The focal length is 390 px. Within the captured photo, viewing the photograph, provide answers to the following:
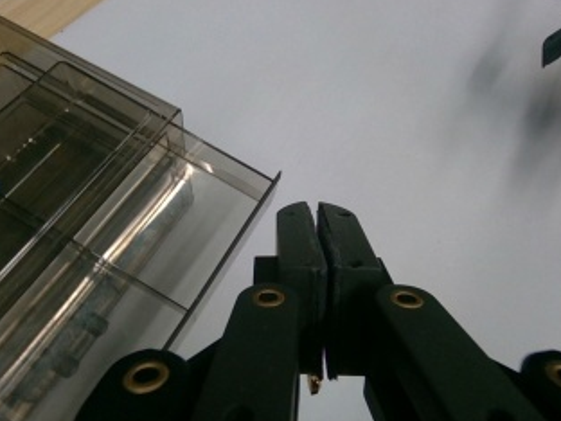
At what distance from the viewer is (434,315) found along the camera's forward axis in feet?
0.220

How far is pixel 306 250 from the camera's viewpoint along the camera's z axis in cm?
8.8

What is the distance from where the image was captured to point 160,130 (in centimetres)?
19.7

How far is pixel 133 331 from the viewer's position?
248 millimetres

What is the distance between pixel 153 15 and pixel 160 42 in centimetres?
3.6

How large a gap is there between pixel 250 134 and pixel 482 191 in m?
0.203

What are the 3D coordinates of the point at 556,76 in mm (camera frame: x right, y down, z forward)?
(291, -141, 409)

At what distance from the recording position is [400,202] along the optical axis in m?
0.316

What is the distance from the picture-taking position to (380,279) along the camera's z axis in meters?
0.081

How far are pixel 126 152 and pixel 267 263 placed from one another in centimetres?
12.5

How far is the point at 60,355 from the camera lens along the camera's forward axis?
23.0 cm

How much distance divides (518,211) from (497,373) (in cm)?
32.5

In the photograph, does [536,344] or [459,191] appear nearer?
[536,344]

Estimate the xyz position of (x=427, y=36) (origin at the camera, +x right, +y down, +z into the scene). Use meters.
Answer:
(0.153, -0.181, 0.406)

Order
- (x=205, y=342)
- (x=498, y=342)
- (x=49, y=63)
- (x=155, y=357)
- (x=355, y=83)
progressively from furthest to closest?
(x=355, y=83) > (x=498, y=342) > (x=205, y=342) > (x=49, y=63) > (x=155, y=357)

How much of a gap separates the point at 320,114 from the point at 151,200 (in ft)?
0.579

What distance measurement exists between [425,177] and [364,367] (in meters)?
0.276

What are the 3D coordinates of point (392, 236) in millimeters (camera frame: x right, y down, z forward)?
(87, 20, 302)

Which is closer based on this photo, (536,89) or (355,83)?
(355,83)

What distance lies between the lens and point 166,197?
0.804ft

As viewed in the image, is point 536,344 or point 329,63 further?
point 329,63

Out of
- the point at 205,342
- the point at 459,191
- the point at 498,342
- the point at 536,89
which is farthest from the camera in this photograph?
the point at 536,89

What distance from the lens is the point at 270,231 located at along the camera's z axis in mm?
290
